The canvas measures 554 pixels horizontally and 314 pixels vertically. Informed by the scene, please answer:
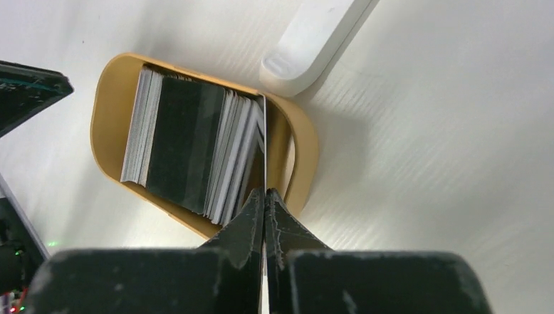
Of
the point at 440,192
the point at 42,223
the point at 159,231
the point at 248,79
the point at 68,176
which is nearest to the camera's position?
the point at 440,192

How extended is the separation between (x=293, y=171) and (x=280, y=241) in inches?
3.78

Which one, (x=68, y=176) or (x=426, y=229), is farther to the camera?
(x=68, y=176)

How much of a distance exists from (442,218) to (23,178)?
0.494 metres

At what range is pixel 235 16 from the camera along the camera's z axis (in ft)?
0.759

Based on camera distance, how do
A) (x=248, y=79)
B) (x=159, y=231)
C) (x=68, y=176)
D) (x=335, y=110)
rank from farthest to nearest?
(x=68, y=176)
(x=159, y=231)
(x=248, y=79)
(x=335, y=110)

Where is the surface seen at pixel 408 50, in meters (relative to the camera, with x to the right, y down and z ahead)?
(0.075, -0.061, 0.177)

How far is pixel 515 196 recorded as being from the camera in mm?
158

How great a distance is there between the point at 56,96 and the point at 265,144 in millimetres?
152

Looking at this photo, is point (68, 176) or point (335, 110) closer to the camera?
point (335, 110)

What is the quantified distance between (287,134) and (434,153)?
0.278 ft

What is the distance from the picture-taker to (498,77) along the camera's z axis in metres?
0.159

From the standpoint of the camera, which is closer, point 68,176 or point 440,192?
point 440,192

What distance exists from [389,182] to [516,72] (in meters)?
0.083

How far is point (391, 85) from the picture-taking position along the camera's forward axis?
183 millimetres

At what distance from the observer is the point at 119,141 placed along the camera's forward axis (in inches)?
10.99

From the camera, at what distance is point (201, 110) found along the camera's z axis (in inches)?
7.96

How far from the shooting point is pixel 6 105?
0.628 ft

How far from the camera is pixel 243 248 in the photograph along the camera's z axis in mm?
78

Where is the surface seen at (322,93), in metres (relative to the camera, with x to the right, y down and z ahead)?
(0.030, -0.041, 0.203)

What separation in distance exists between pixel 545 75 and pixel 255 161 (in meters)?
0.154

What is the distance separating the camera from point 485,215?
16.4 centimetres

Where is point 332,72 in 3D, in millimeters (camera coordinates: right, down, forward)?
(35, -54, 199)
